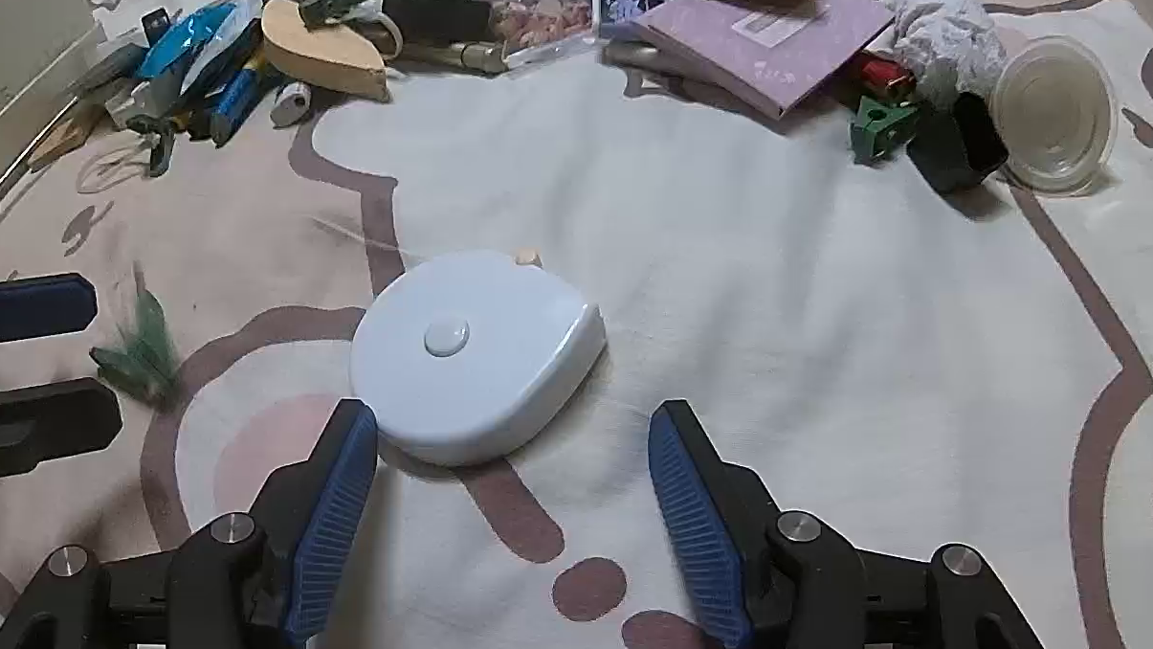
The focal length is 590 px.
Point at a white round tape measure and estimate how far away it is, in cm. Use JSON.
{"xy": [476, 355], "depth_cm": 12.4}
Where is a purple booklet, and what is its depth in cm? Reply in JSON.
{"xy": [767, 33], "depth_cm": 18.2}
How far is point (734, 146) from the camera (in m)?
0.17
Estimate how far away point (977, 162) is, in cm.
13.4
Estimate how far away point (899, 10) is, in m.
0.18
